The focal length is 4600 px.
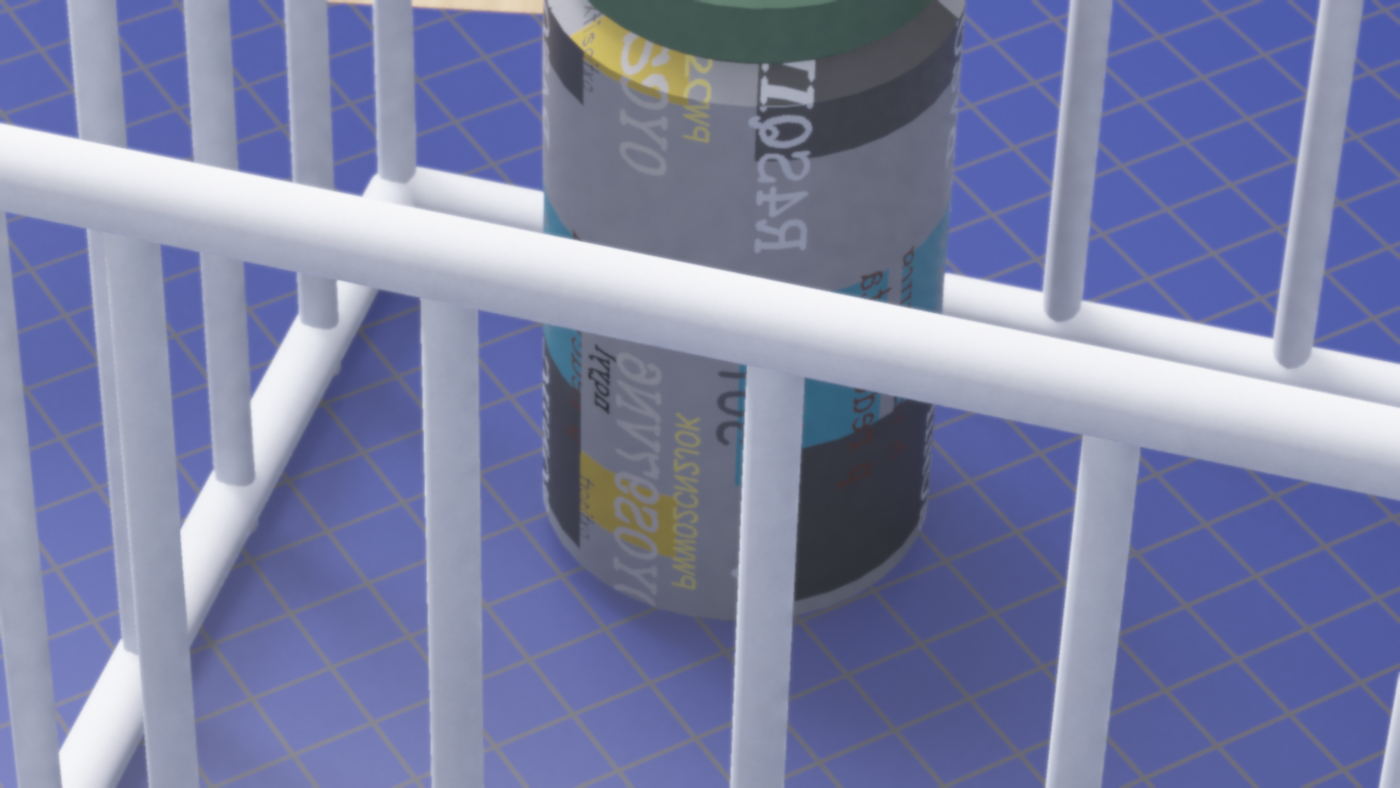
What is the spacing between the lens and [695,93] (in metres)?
0.761

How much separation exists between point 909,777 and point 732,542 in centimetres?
5.3

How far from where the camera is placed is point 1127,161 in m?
0.951

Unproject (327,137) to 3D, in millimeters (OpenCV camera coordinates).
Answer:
(-69, -48, 857)

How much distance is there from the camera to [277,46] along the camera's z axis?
973 mm

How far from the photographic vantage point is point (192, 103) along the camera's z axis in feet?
2.607

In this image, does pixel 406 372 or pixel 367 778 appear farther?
pixel 406 372

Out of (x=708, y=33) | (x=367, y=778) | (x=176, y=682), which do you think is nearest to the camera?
(x=176, y=682)

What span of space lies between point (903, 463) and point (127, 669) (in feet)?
0.473

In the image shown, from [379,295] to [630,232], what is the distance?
0.453ft

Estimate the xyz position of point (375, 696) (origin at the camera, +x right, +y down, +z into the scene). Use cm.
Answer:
(-5.9, 5.5, 83.1)

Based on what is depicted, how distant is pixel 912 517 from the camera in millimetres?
849

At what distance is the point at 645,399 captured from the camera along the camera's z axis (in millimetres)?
809

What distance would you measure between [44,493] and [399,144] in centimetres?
10.4

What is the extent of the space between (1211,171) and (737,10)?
223 millimetres

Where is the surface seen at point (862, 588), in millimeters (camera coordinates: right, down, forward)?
(30, 36, 845)

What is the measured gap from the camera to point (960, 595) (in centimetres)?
85.4

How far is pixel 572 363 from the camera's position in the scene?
2.689 feet

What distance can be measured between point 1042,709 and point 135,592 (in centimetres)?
22.0

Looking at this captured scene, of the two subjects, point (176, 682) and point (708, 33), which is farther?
point (708, 33)

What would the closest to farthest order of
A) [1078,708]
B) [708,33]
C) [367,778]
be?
[1078,708] → [708,33] → [367,778]

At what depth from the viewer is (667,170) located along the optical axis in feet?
2.535
